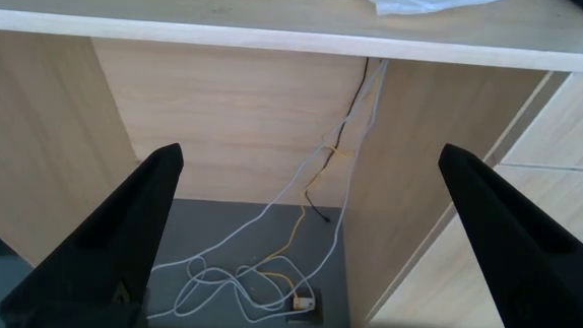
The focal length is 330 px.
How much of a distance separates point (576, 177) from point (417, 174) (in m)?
0.260

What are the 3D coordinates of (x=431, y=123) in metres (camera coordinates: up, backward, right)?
(0.078, -0.651, 0.273)

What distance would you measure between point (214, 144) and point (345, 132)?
45.0 cm

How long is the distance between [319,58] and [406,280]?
0.600 m

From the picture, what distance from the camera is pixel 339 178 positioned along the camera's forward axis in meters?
1.269

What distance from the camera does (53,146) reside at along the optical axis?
31.27 inches

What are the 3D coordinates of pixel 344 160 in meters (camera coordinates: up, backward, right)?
(0.008, -1.197, 0.195)

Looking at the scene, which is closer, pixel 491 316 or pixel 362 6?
pixel 362 6

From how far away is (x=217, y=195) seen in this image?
1384mm

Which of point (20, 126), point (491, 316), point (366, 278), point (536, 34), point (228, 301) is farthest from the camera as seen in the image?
point (228, 301)

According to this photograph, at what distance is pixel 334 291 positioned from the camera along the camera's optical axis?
3.932 feet

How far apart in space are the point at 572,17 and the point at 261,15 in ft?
1.184

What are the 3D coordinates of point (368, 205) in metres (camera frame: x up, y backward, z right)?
(-0.129, -1.019, 0.237)

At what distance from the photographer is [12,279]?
3.550 feet

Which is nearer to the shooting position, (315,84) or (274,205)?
(315,84)

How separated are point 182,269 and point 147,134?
1.638 feet

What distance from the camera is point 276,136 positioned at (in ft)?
3.728

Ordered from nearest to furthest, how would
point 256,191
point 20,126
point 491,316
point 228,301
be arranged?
point 20,126, point 491,316, point 228,301, point 256,191

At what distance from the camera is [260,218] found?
1353 millimetres

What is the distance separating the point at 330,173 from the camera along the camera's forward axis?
1.247 metres

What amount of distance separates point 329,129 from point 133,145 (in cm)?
68.4

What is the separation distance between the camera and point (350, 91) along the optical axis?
99.4cm
